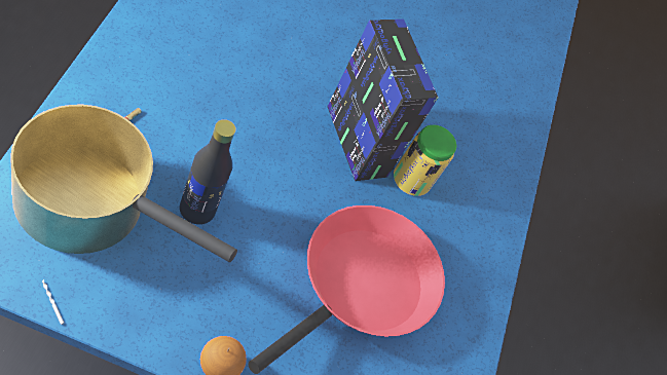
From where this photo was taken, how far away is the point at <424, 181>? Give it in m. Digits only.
1.57

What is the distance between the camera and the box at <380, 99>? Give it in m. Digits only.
1.46

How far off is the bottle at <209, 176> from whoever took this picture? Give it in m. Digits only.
1.34

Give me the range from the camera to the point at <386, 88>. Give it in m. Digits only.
1.44

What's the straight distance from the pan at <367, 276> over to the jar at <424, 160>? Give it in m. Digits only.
0.22

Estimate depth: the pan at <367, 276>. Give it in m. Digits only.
1.49

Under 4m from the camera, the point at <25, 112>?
yep

